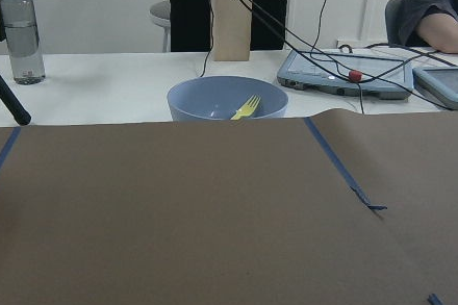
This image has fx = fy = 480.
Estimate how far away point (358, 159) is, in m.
0.589
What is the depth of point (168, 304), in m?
0.378
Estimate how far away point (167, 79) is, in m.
1.123
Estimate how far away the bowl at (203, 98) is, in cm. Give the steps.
Real size ≈ 19.4 cm
Opposite edges: (168, 99), (286, 95)
Size in pixels = √((286 − 168)² + (99 − 95)²) = 118 px
Depth = focal length × real size ÷ size in pixels = 480 × 19.4 ÷ 118 = 78.9 cm
